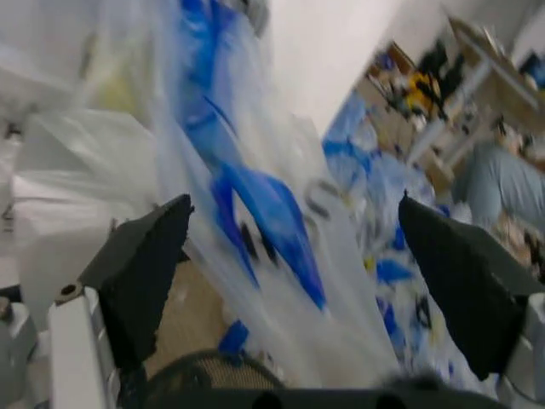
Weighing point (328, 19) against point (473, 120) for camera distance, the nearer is point (328, 19).
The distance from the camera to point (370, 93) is 3.405 meters.
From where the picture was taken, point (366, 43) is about 0.570 meters away.
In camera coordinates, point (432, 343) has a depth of 0.730 meters.
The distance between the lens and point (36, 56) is 0.215 meters.
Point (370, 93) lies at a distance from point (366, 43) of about 3.119 meters.
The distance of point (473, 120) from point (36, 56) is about 2.845 meters.
